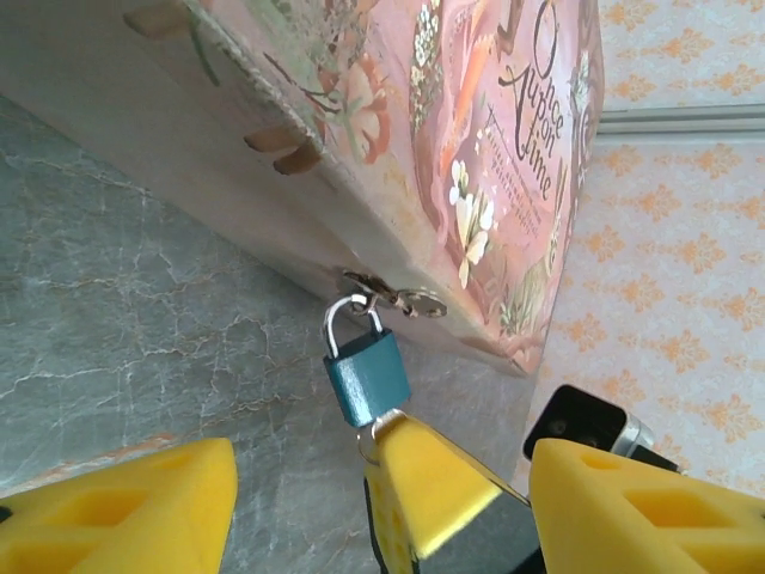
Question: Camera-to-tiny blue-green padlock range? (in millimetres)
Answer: 146

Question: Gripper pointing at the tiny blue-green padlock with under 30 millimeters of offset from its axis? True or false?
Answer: True

